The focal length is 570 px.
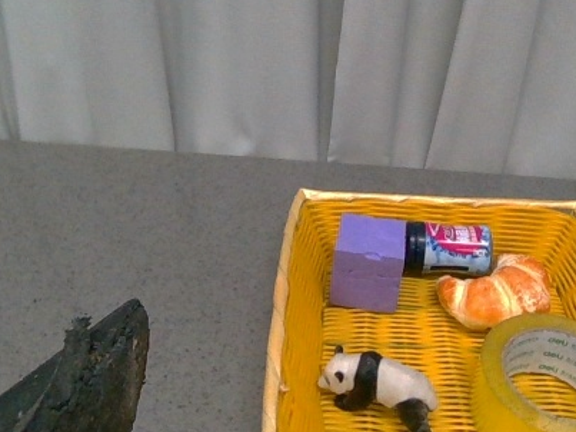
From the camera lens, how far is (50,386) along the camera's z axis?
77 mm

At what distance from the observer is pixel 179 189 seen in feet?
2.20

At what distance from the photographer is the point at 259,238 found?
1.943ft

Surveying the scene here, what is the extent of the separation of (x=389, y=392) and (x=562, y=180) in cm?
46.8

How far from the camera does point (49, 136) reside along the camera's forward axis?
2.487 feet

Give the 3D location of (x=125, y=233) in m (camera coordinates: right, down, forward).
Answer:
(-0.166, 0.018, 0.597)

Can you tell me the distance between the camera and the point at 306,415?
0.37 metres

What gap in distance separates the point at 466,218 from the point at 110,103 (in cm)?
45.0

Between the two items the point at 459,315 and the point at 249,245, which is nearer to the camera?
the point at 459,315

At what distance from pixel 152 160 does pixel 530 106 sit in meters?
0.47

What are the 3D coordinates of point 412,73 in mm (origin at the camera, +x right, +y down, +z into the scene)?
(146, -166, 659)

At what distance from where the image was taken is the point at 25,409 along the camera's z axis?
73mm

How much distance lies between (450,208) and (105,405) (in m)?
0.50

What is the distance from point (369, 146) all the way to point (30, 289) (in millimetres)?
410

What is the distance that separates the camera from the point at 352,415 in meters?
0.40

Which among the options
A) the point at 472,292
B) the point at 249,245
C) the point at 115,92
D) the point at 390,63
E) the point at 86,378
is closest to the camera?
the point at 86,378

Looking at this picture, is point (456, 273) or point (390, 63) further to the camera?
point (390, 63)

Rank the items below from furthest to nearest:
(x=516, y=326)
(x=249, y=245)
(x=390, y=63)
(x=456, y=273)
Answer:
(x=390, y=63) → (x=249, y=245) → (x=456, y=273) → (x=516, y=326)

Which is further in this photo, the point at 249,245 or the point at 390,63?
the point at 390,63

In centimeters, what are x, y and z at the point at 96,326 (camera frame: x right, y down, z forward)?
(-2.9, 1.7, 9.0)

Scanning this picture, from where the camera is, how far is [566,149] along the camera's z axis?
693mm

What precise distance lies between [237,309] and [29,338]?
16.9cm

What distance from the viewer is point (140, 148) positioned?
0.75 m
